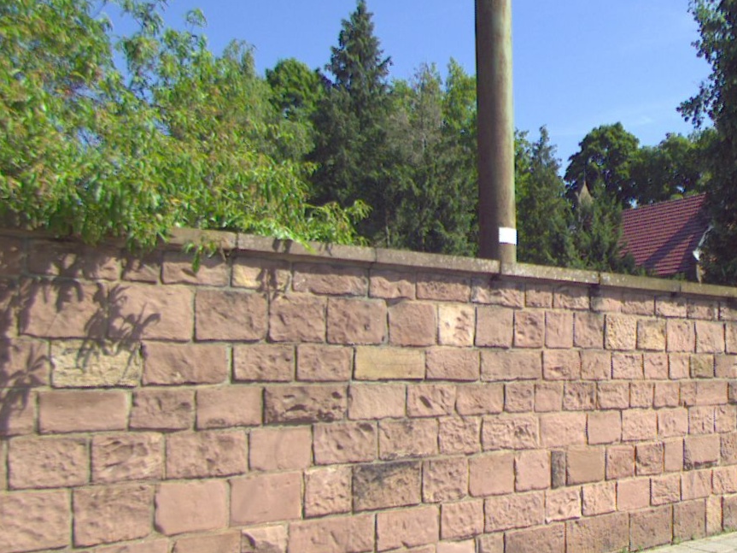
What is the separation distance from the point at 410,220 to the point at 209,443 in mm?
21165

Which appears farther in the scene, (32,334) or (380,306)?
(380,306)

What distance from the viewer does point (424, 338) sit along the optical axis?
16.3ft

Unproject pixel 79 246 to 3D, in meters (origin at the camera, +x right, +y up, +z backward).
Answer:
(-1.25, 0.11, -4.04)

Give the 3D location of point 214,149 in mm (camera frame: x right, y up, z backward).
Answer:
(-989, 794, -5956)

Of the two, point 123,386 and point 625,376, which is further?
point 625,376

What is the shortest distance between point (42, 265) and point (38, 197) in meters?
0.38

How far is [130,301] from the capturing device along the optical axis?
4.13 meters

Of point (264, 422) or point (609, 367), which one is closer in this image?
point (264, 422)

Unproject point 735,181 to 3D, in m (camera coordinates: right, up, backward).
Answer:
(7.70, 1.96, -17.12)

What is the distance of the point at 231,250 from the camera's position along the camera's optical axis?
4.41 metres

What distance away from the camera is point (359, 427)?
185 inches

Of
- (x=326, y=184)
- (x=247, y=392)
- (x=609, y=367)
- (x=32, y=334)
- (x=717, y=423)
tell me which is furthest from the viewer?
(x=326, y=184)

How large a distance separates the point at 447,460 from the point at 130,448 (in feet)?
5.94

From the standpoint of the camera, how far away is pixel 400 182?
2539cm

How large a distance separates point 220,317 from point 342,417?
2.73 feet

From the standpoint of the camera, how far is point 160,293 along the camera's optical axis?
165 inches

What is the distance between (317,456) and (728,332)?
149 inches

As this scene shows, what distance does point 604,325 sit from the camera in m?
5.78

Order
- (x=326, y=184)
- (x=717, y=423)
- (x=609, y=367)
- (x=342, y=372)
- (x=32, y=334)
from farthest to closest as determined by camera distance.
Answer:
1. (x=326, y=184)
2. (x=717, y=423)
3. (x=609, y=367)
4. (x=342, y=372)
5. (x=32, y=334)

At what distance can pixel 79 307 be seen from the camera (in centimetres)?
401

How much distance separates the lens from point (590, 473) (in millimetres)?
5588

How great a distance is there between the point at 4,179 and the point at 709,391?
502cm
